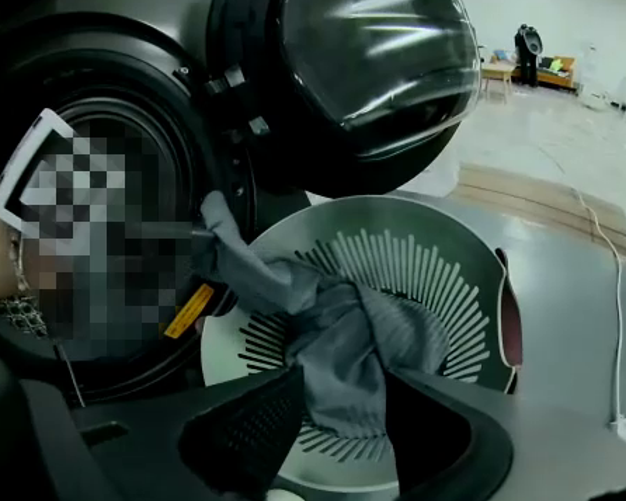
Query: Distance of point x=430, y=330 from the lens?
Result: approximately 11.4 inches
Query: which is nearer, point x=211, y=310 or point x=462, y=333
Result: point x=462, y=333
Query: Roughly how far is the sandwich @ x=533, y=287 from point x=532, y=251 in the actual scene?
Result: not in view
